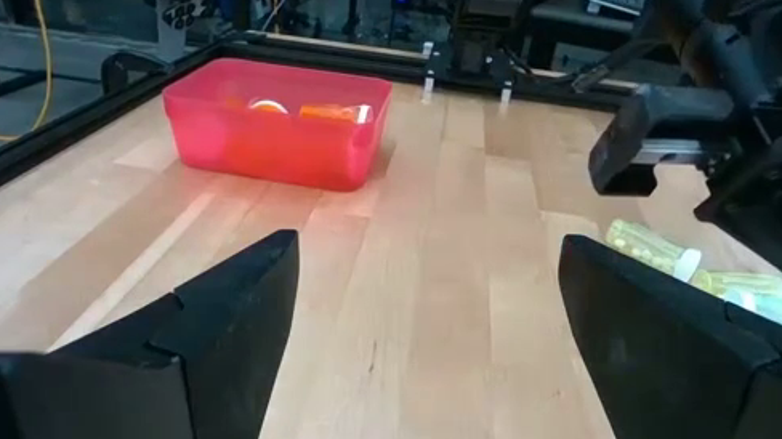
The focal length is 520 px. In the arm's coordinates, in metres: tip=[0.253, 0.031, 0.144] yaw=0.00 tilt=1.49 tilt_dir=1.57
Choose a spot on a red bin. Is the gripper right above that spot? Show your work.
Red bin: pixel (239, 138)
Spot straight below the gripper: below the picture
Error right in the picture ≈ -0.121 m
Error up in the picture ≈ 0.308 m
Picture right, in the arm's axes = (cos(yaw), sin(yaw)) = (cos(0.00), sin(0.00)) = (1.000, 0.000)
Picture up, in the arm's axes = (-sin(yaw), cos(yaw)) = (0.000, 1.000)
Move = error right × picture right + error up × picture up = -0.121 × (1.000, 0.000) + 0.308 × (0.000, 1.000) = (-0.121, 0.308) m
Target = tip + move = (0.253, 0.031) + (-0.121, 0.308) = (0.132, 0.339) m
Distance to move = √((-0.121)² + 0.308²) = 0.331 m
Lined up (within 0.02 m)? 0.331 ≥ 0.02, so no
